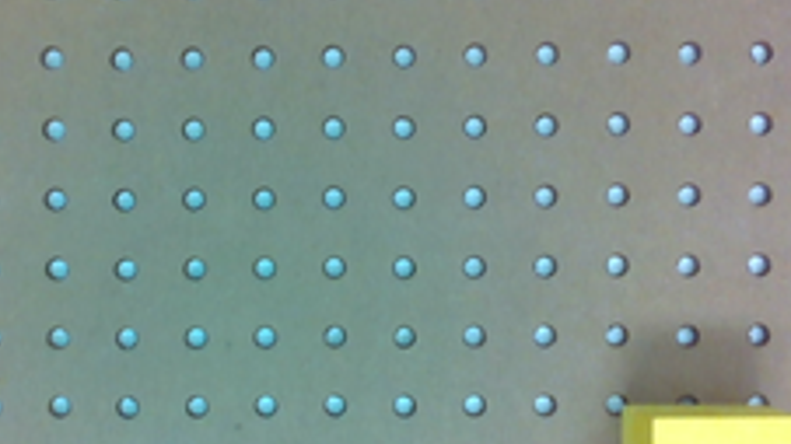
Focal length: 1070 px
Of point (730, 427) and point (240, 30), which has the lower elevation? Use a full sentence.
The one that's lower is point (240, 30).

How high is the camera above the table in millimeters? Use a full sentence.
The lens's height over the table is 391 mm.

